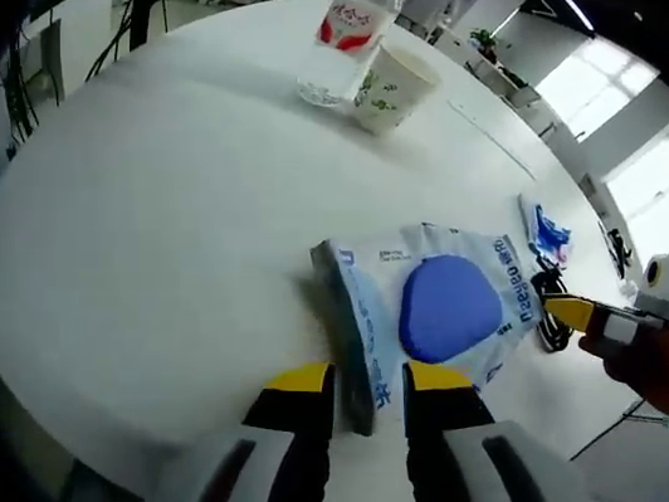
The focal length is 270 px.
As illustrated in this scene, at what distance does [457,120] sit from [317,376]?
447 millimetres

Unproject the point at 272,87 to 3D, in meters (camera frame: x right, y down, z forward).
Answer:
(-0.067, -0.159, 0.222)

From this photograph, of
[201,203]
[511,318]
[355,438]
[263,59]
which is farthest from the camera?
[263,59]

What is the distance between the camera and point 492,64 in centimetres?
216.8

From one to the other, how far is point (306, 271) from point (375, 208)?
3.11 inches

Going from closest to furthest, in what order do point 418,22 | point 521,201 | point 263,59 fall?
point 263,59 → point 521,201 → point 418,22

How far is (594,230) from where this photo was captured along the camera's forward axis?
68.8cm

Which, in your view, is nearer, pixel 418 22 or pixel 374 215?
pixel 374 215

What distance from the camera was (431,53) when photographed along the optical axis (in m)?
0.618

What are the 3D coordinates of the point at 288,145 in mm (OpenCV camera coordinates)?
(-38, -82, 195)

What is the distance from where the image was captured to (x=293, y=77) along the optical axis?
24.3 centimetres

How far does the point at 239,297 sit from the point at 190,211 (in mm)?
60

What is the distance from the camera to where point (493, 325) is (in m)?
0.175

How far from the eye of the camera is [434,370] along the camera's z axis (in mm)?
93

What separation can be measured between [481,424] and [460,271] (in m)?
0.142

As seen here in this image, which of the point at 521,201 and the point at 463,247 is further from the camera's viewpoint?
the point at 521,201

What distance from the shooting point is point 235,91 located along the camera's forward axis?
201 mm

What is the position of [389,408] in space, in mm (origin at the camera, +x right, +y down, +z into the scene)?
(30, 93, 135)

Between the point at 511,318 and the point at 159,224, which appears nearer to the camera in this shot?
the point at 159,224

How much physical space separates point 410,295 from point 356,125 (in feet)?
0.571

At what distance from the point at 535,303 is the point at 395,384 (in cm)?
16.9

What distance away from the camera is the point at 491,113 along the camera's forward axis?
21.13 inches

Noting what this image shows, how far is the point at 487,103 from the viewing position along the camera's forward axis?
581mm
